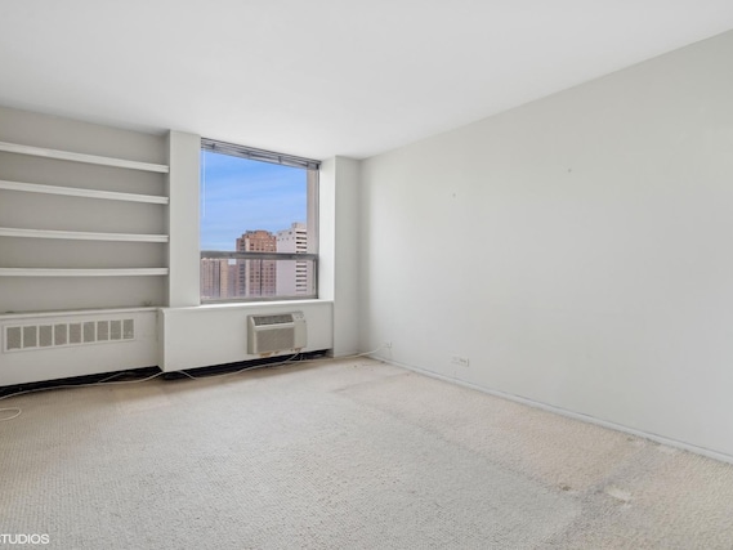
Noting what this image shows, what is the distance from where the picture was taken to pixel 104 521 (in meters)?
1.68

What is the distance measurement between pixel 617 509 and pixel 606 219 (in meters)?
1.81

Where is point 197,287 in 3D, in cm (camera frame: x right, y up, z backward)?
(-174, -13, -407)

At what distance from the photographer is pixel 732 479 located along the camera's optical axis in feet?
7.02

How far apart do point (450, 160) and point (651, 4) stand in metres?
1.94

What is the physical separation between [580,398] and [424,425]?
1.18 meters

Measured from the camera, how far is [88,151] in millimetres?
3672

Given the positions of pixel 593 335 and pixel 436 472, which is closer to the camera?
pixel 436 472

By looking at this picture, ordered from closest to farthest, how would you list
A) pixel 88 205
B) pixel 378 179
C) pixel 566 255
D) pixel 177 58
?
pixel 177 58, pixel 566 255, pixel 88 205, pixel 378 179

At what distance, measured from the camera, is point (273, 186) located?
15.9 ft

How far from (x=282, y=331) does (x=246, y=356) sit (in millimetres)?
456

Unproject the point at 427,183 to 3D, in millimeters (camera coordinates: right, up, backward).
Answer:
(617, 940, -4136)

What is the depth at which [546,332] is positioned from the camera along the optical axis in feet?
10.4

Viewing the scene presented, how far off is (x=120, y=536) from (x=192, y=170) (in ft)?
10.9

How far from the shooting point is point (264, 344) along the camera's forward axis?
4.27m

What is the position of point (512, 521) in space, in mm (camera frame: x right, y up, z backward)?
(630, -1068, -1759)

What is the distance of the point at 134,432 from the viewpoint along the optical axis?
260 cm

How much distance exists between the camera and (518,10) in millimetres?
2137

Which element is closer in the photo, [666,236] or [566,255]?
[666,236]

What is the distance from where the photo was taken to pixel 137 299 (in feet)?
13.1

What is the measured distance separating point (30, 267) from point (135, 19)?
2.51m

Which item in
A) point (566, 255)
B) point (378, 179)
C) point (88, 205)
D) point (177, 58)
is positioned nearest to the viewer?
point (177, 58)

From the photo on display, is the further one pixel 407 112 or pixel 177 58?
pixel 407 112
